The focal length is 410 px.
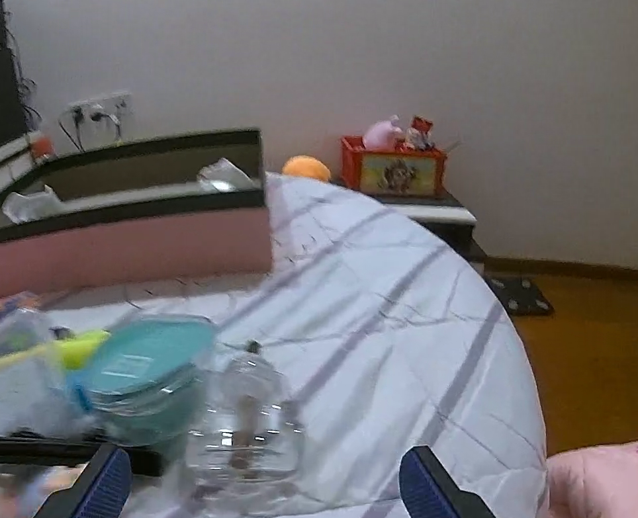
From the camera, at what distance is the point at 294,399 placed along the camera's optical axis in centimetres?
17.0

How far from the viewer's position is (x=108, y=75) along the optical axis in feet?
3.972

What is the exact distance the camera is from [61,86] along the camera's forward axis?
1191 mm

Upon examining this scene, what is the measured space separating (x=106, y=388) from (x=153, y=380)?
19mm

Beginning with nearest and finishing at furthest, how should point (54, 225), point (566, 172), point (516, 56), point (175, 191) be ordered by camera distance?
point (54, 225), point (175, 191), point (516, 56), point (566, 172)

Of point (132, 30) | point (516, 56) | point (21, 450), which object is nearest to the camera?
point (21, 450)

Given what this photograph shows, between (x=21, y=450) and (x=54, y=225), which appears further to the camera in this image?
(x=54, y=225)

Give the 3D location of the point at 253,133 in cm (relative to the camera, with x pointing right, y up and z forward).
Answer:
(-7.0, 14.5, 44.9)

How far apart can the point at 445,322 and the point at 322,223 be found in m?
0.148

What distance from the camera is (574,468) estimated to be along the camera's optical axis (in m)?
0.308

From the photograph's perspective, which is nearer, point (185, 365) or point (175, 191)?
point (185, 365)

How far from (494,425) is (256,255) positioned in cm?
17.9

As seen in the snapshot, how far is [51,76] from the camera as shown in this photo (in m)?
1.163

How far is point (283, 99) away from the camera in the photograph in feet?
4.424

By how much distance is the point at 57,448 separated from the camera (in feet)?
0.366

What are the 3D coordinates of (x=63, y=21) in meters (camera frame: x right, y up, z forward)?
(-0.842, 0.924, 1.074)

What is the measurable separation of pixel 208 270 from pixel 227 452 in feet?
0.483

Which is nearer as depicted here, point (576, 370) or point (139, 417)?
point (139, 417)

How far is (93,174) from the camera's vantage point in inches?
16.91

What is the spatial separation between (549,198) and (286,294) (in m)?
1.756

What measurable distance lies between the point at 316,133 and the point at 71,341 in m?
1.335

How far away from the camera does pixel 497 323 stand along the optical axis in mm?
227

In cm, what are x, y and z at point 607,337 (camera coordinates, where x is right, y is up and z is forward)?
(120.6, -24.0, 135.6)
